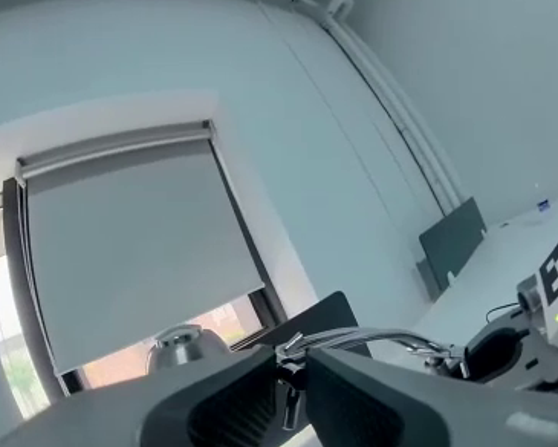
Less than 20 in from the camera: is that where pixel column 259, row 74 is? Return a boolean.
false
Let me know the depth of pixel column 179, row 264. In inches, please. Just the number.
27.8
How far is pixel column 346, row 204 from pixel column 404, row 141 (inches)? Just the number.
33.0
Find the distance between pixel column 399, row 257 and the camera. In inches, please. Just the number.
33.7
